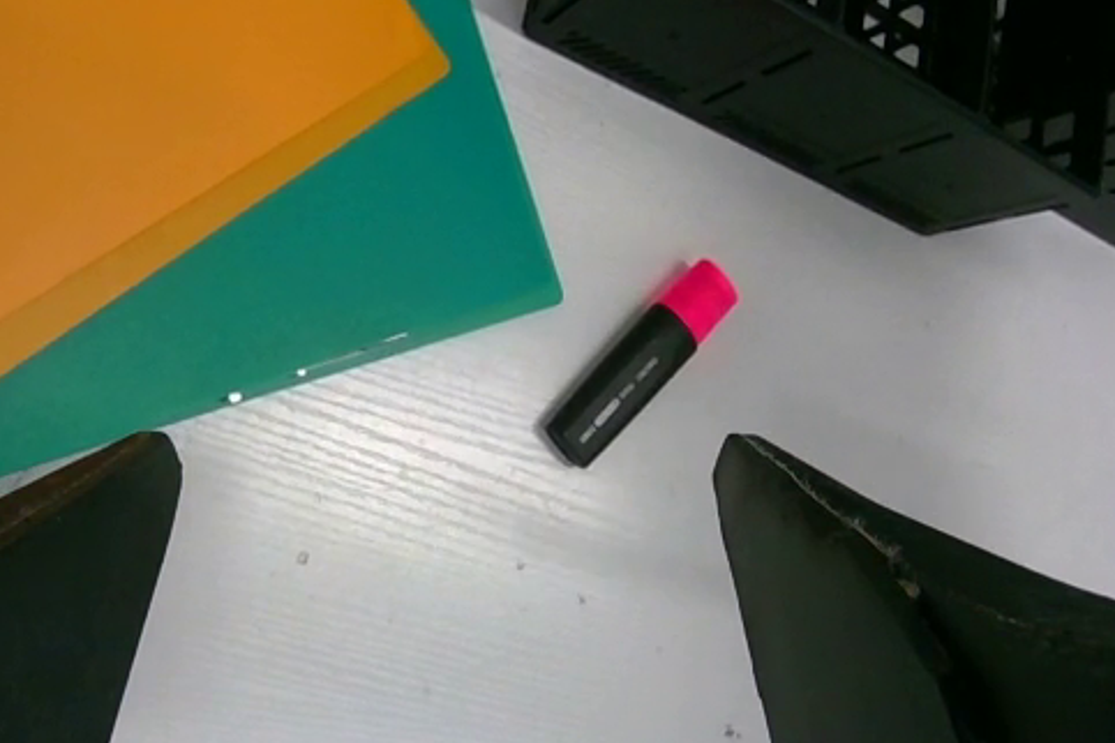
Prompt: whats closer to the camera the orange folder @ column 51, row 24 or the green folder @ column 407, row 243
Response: the orange folder

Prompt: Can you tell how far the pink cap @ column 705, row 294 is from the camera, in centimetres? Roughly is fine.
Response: 38 cm

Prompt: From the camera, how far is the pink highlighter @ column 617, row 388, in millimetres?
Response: 354 mm

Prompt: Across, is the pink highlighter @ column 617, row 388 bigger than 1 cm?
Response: yes

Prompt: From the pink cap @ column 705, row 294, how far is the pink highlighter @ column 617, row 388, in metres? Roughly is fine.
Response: 0.06 m

